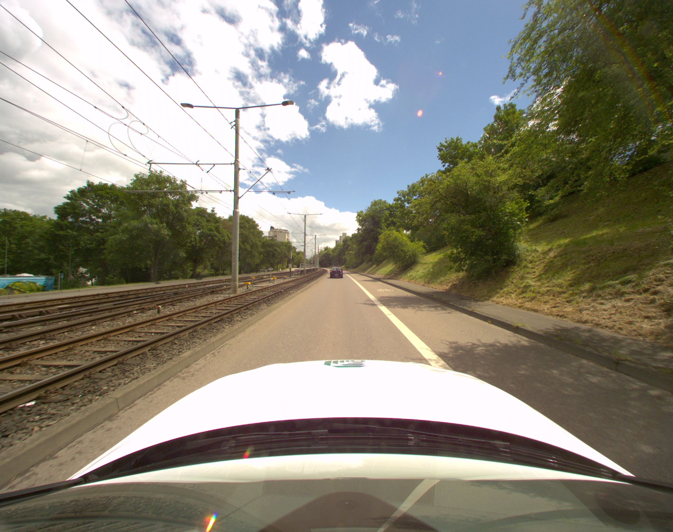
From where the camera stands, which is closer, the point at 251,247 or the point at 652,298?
the point at 652,298

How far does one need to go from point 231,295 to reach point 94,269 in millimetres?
45745

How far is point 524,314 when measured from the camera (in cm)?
677

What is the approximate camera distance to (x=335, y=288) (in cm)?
1721

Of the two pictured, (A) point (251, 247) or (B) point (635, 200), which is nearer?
(B) point (635, 200)

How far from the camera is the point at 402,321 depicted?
276 inches

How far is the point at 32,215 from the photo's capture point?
199 feet

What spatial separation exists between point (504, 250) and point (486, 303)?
396 cm

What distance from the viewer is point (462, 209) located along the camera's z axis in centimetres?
1252

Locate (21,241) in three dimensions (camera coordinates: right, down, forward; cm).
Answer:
(-6196, -431, 4886)

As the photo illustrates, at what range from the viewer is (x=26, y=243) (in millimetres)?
48908

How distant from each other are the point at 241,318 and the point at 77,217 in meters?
35.4

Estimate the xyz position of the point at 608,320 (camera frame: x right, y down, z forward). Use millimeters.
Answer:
(5677, 1164, 5339)

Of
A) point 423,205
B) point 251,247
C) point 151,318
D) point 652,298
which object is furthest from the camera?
point 251,247

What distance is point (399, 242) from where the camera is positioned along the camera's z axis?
2673 centimetres

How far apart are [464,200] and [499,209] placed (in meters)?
1.80

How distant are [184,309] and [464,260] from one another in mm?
12857

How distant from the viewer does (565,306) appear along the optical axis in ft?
21.9

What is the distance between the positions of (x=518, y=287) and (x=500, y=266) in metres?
2.46

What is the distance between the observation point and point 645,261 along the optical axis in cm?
626

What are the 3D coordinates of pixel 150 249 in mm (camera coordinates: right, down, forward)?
(-16623, -1285, 21932)

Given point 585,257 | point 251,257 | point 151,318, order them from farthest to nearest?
1. point 251,257
2. point 585,257
3. point 151,318

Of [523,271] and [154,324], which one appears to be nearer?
[154,324]
